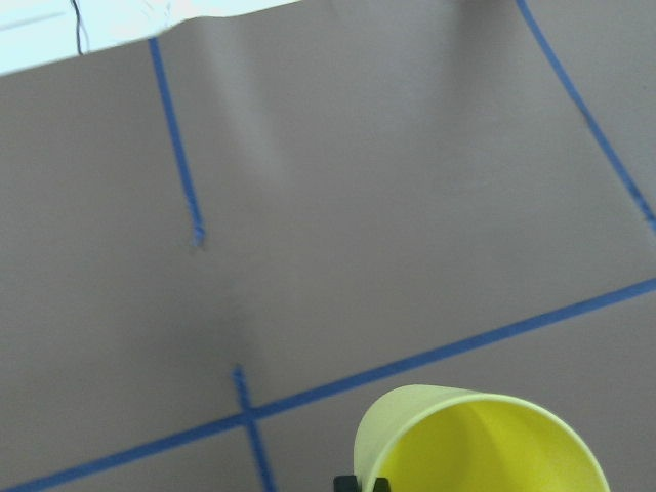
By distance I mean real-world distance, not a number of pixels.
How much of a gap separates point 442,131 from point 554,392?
0.803 feet

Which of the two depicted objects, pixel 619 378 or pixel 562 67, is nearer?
pixel 619 378

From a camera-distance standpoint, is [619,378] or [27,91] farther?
[27,91]

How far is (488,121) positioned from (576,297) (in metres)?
0.180

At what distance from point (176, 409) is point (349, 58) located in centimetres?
35.8

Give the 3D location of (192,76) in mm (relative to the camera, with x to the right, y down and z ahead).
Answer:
(-133, -168, 464)

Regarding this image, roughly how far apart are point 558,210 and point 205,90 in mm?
345

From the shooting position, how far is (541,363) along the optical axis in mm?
379

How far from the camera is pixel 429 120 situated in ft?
1.483

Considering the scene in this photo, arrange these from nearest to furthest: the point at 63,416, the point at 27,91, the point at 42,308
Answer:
the point at 63,416, the point at 42,308, the point at 27,91

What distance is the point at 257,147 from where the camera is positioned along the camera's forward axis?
44.0 cm

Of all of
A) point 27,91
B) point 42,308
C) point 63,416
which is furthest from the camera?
point 27,91

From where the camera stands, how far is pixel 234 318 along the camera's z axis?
0.387 m

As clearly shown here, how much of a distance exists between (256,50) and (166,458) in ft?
1.237

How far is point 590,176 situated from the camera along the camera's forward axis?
0.435 meters

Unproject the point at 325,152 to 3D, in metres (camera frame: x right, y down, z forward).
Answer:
(-0.003, -0.089, 0.439)

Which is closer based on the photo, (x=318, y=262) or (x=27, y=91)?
(x=318, y=262)

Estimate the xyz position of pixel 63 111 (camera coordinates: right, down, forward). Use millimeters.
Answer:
(-251, -130, 450)

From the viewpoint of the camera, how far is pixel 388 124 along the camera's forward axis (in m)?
0.449

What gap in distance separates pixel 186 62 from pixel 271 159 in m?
0.139

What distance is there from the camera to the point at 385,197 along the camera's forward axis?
0.424 metres

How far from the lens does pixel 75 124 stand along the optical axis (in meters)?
0.445

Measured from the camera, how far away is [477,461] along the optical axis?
219mm
